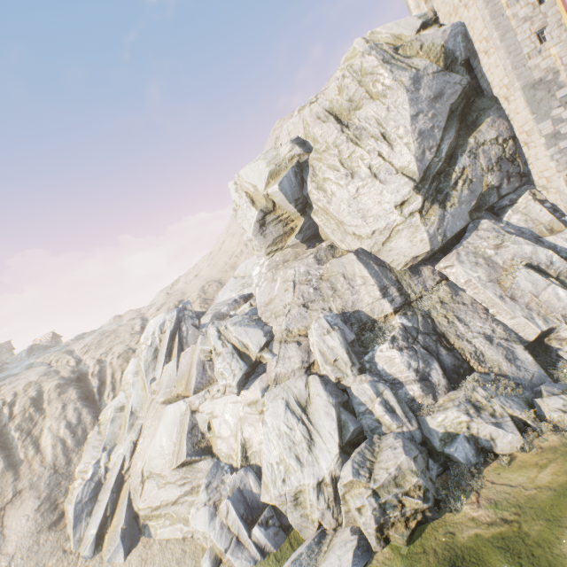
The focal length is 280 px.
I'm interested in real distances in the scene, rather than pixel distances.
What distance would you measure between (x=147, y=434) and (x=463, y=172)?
1059 inches

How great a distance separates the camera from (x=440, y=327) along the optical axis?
16.3 m

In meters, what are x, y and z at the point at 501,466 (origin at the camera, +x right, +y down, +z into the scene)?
(8.26, 6.92, 10.72)

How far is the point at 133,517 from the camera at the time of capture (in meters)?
16.6

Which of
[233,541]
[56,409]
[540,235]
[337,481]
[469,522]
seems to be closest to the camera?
[469,522]

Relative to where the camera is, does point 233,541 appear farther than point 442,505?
Yes

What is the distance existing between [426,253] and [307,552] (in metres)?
16.2

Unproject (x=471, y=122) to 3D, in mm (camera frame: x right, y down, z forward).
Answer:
(12244, -10458, 18438)

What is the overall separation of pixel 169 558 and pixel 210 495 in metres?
3.28

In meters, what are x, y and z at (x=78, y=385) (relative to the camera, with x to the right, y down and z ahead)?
(-22.44, 11.19, 31.02)

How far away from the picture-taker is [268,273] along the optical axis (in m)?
24.2

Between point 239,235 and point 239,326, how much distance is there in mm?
43935

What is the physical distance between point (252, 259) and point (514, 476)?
2878 cm

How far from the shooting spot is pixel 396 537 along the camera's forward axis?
10.2 meters

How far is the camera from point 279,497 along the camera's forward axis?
12789 mm

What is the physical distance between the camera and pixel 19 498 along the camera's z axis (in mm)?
19922

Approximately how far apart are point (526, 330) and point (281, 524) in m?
15.7

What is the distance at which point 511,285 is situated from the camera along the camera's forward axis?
15.4 m

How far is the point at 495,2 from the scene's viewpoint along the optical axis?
15672 mm

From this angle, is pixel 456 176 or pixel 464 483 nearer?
pixel 464 483

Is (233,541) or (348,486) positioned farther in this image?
(233,541)

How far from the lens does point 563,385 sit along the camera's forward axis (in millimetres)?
12844

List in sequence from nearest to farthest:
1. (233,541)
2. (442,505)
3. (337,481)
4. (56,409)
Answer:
(442,505) < (337,481) < (233,541) < (56,409)
